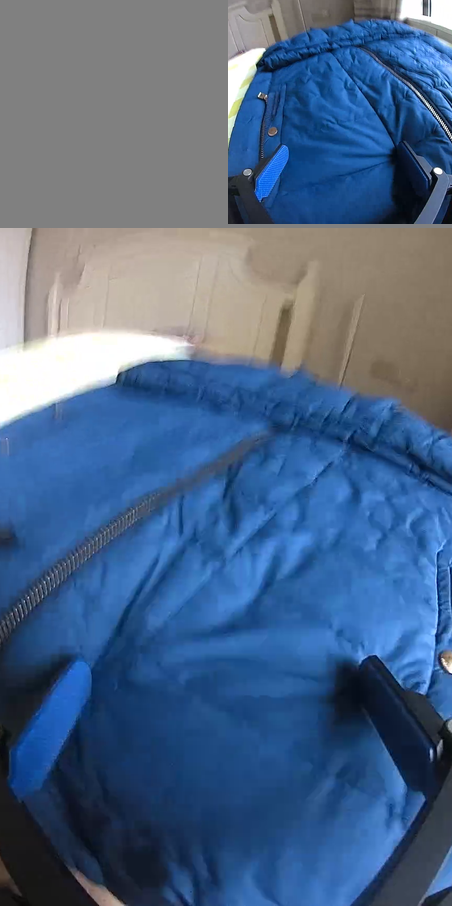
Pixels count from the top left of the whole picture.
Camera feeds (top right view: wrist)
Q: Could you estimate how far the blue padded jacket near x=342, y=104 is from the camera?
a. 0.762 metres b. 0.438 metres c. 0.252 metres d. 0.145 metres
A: d.
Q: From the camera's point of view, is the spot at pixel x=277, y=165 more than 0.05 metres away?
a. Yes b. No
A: a.
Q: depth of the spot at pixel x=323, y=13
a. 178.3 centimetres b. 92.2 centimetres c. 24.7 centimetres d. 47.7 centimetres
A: b.
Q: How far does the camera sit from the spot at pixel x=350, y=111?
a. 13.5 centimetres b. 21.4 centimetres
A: a.
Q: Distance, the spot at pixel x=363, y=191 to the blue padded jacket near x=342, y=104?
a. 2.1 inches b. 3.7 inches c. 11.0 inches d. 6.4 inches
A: b.
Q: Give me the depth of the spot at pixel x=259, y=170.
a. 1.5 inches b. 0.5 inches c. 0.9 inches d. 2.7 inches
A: d.
